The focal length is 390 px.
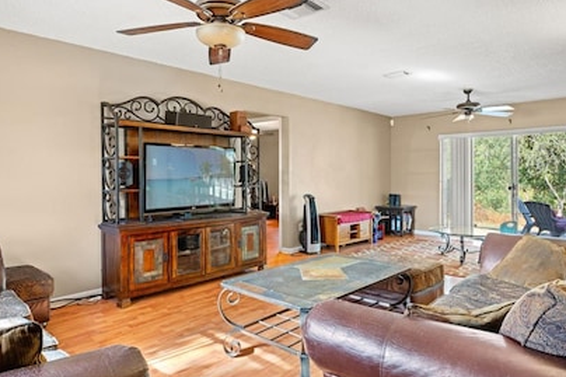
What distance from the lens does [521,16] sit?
121 inches

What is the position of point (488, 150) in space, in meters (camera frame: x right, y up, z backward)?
(3.81, 0.71, -7.29)

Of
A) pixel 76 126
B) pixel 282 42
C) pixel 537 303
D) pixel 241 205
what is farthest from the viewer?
pixel 241 205

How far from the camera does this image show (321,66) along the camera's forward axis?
4.48 m

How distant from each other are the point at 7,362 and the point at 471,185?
778 centimetres

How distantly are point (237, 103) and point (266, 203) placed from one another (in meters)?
5.08

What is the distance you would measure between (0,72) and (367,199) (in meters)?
6.19

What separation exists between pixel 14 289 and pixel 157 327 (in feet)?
3.50

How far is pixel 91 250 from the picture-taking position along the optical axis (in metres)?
3.89

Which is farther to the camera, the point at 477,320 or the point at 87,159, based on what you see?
the point at 87,159

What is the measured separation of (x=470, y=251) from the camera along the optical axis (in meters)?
6.11

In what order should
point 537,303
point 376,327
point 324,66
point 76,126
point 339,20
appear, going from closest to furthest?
point 537,303
point 376,327
point 339,20
point 76,126
point 324,66

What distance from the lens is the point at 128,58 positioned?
4.08 metres

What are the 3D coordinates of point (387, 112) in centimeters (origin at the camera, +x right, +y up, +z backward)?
(209, 153, -783)

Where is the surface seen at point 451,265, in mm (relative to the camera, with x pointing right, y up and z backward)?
(2227, -1010, -5231)

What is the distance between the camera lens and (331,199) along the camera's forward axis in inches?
270

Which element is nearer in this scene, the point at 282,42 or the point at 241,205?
the point at 282,42

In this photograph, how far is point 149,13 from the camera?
2.94 meters

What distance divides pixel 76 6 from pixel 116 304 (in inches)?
101

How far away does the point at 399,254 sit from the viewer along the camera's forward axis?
5.93m

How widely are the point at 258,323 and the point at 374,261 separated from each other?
106 cm

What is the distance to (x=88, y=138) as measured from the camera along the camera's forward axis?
3.83 metres

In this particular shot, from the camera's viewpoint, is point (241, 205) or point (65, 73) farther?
point (241, 205)
